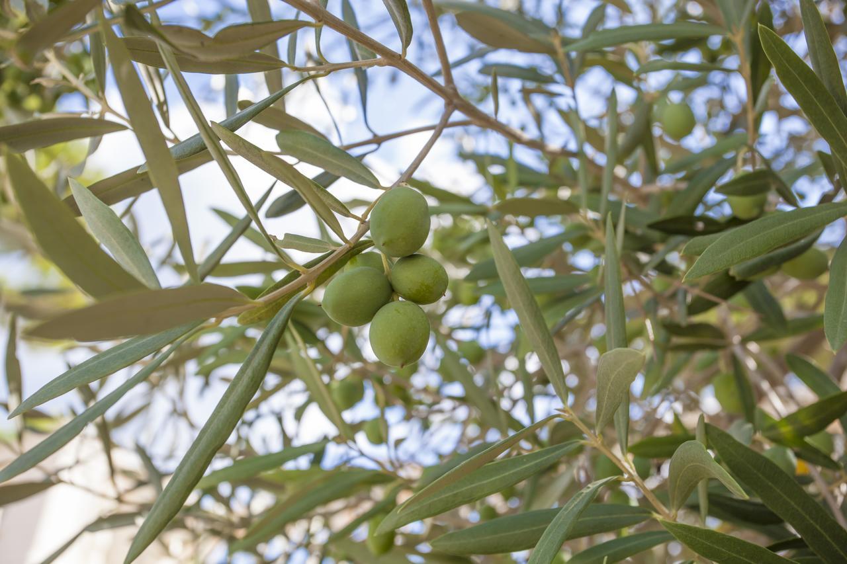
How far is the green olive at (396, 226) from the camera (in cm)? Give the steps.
Endpoints: (398, 186), (398, 258)
True size ≈ 2.1 cm
Size in pixels = 258 − 186 = 72 px
Focal length ≈ 1270 px
Distance from the camera = focal length × true size ÷ size in pixels = 1270 × 2.1 ÷ 72 = 37.0 cm
